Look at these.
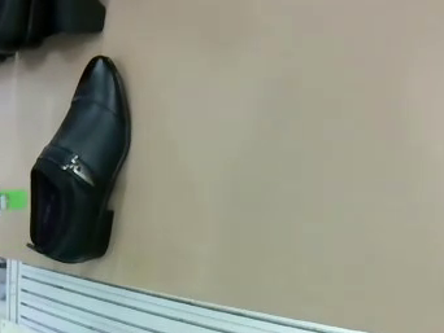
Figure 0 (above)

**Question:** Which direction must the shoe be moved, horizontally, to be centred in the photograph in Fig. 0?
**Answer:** right

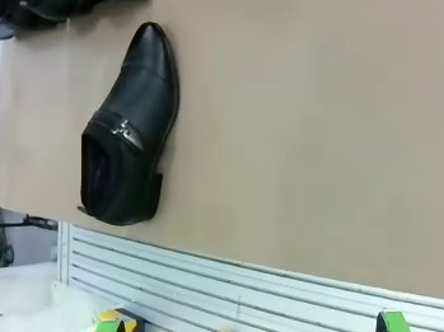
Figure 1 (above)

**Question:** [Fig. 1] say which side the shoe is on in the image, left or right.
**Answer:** left

